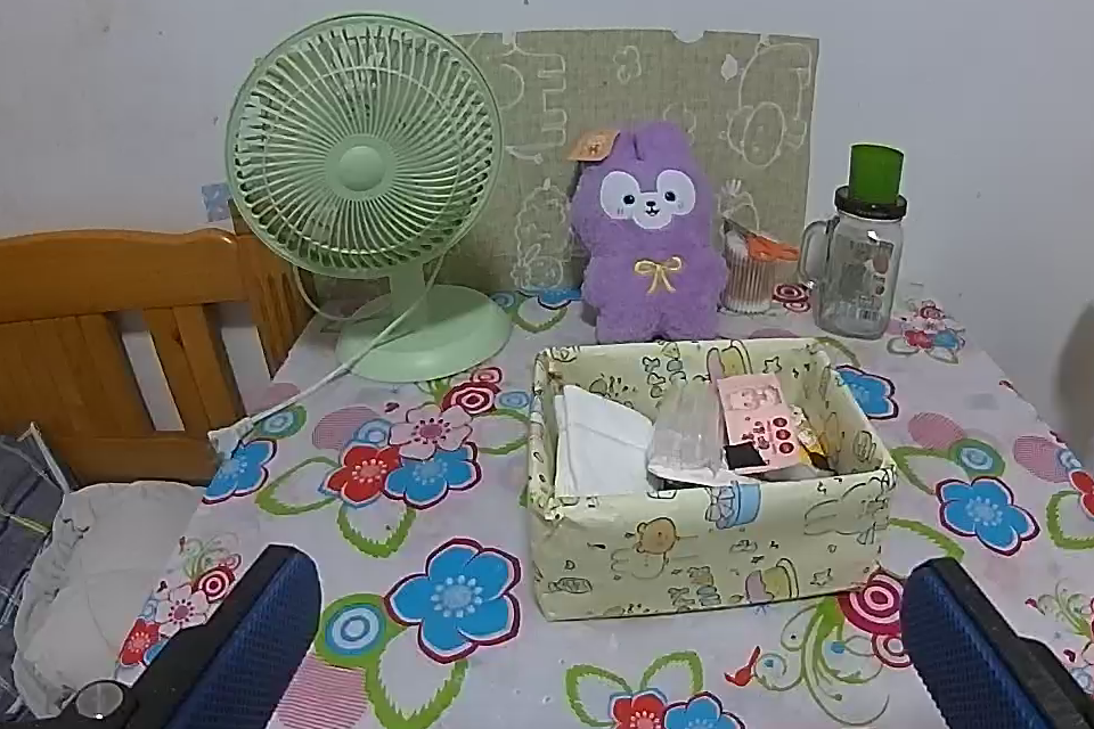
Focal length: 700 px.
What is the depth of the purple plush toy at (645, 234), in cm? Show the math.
Actual size ≈ 13.2 cm
Edges: (582, 244), (716, 225)
Apparent size = √((716 - 582)² + (244 - 225)²) = 135 px
Distance from the camera = focal length · actual size / apparent size = 700 · 13.2 / 135 = 68.4 cm
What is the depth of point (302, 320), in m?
0.756
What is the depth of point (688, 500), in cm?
34.2
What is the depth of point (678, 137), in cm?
69.4
